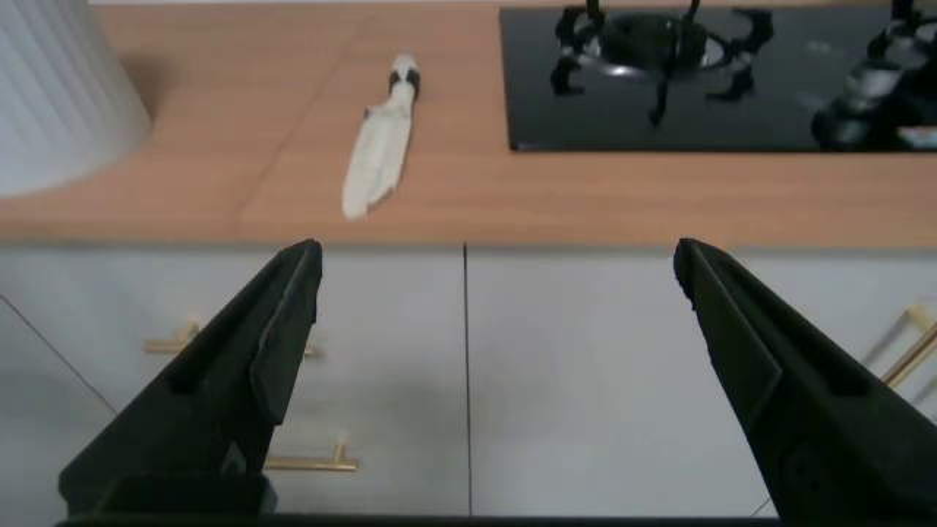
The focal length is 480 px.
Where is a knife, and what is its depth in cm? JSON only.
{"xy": [378, 152], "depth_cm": 34.8}
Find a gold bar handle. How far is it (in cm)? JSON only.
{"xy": [340, 463], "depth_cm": 57.4}
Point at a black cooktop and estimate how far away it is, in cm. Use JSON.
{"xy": [723, 79], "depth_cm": 44.9}
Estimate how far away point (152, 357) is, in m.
0.451
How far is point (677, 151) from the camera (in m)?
0.363
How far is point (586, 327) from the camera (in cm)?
38.8
